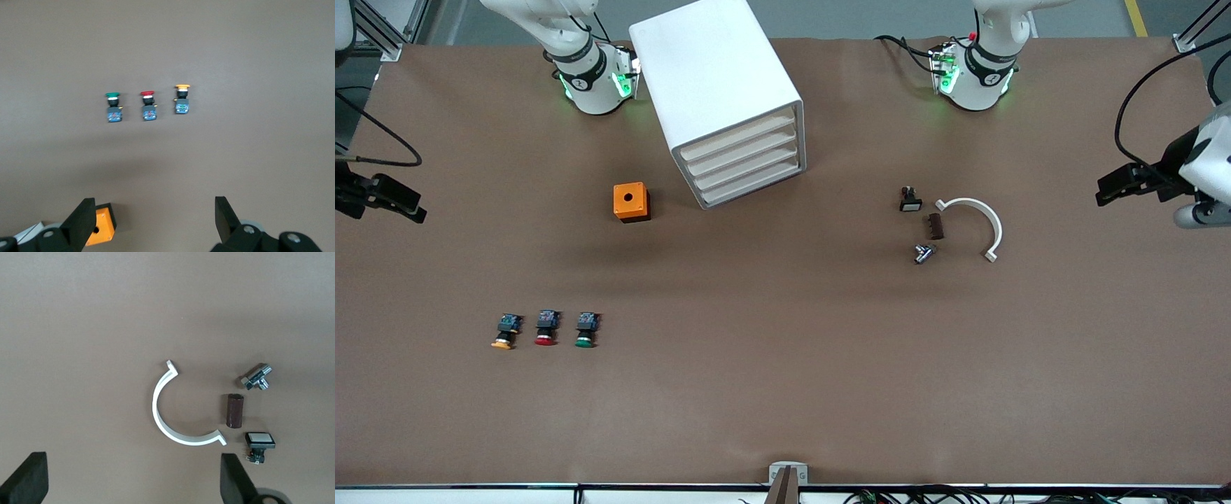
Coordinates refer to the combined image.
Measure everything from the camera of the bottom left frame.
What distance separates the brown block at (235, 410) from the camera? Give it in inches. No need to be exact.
I'd say 22 inches.
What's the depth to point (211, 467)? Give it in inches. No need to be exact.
The camera is 25 inches from point (211, 467).
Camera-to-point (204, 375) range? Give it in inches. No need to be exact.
It's 22 inches away.
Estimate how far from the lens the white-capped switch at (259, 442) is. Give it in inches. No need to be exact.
Depth: 23 inches.
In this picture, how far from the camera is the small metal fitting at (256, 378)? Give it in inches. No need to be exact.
I'd say 22 inches.
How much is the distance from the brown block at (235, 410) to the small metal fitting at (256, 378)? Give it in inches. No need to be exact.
That's roughly 3 inches.
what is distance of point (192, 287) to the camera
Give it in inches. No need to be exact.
It's about 20 inches away.
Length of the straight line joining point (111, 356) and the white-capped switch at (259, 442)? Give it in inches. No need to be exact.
13 inches
